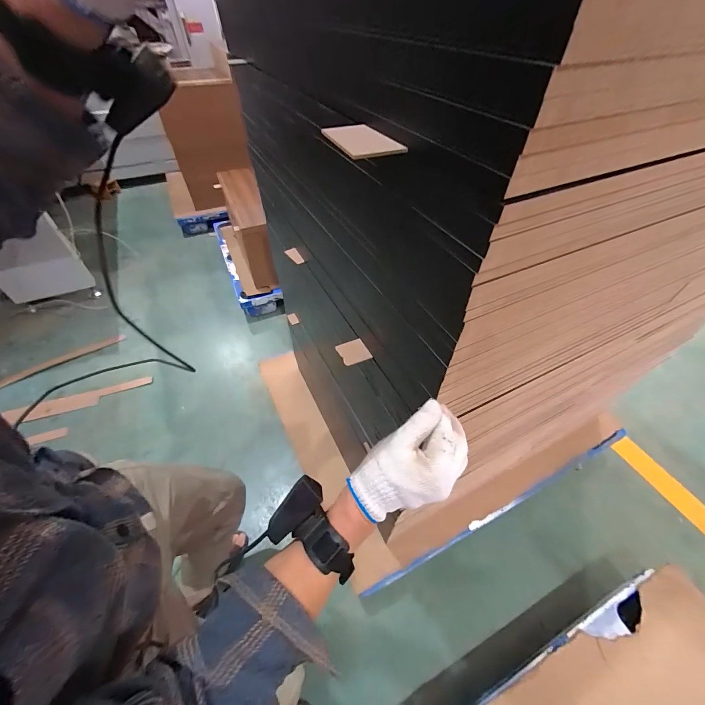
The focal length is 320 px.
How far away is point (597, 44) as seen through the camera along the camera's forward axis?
0.148m

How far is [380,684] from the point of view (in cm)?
90.1

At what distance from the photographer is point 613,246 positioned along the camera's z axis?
0.305 m

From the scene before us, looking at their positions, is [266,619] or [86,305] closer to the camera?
[266,619]

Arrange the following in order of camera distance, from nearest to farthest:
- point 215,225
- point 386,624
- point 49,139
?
1. point 49,139
2. point 386,624
3. point 215,225

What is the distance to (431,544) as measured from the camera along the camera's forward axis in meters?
1.014

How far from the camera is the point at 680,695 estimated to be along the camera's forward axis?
2.548 ft

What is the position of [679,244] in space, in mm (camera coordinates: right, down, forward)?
(382, -126, 374)

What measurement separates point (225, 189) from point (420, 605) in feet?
8.019

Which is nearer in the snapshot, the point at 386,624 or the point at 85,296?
the point at 386,624

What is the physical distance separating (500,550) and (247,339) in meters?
1.545

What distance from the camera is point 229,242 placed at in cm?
237.8

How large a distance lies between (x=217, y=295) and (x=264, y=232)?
2.502 ft

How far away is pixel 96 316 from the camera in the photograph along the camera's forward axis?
6.651 feet

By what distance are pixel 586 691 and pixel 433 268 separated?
1196 mm

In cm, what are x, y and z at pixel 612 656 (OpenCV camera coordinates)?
(71.5, 83.8, 88.0)

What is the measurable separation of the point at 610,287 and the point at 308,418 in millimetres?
1085

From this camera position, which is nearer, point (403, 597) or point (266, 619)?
point (266, 619)

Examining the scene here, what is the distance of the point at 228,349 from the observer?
1.859 m

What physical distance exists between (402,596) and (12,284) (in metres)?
2.767

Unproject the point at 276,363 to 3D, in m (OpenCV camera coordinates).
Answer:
(-0.350, 0.050, 1.466)

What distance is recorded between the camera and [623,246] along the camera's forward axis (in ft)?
1.024

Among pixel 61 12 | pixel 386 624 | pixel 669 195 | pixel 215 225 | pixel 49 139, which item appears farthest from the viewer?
pixel 215 225
